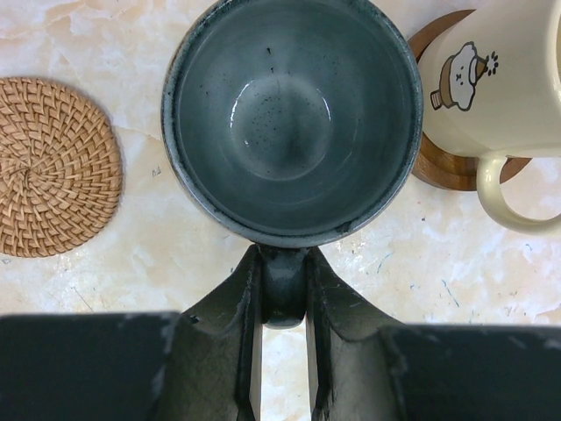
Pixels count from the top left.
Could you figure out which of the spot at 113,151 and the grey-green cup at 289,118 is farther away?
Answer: The farther one is the spot at 113,151.
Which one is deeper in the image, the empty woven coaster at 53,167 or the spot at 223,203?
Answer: the empty woven coaster at 53,167
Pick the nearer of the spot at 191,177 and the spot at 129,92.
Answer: The spot at 191,177 is nearer.
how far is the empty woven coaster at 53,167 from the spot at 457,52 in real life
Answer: They're about 21.9 centimeters apart.
